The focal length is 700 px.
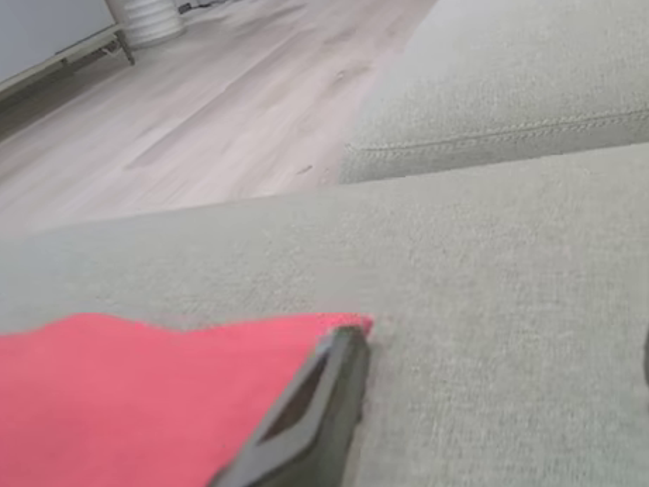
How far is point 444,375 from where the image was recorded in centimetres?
22.4

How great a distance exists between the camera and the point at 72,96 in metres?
2.906

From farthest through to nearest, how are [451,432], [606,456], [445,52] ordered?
1. [445,52]
2. [451,432]
3. [606,456]

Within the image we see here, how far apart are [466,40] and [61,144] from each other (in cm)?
187.0

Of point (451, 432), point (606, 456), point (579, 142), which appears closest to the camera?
point (606, 456)

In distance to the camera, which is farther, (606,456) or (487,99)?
(487,99)

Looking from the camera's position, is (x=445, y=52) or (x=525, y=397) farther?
(x=445, y=52)

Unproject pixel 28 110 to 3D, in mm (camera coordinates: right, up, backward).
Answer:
(-1048, 479, -2889)

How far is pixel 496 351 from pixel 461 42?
49.9 centimetres

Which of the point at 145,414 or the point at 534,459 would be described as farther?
the point at 145,414

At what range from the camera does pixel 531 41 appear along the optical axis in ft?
1.964

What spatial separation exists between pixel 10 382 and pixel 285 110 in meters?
1.749

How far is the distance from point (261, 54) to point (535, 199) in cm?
245.3

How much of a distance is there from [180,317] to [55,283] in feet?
0.399

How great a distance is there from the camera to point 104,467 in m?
0.196

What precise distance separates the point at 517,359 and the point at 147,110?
230.1cm

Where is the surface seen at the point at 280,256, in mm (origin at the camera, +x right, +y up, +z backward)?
(-19, -7, -345)

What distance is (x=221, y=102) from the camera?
86.98 inches

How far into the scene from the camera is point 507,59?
58.8 cm

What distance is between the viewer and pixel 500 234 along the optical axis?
0.293m

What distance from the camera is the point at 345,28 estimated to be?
2.639 meters

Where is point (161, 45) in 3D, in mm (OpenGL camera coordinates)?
(-688, 865, -3373)

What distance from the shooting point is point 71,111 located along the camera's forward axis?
2.696 meters
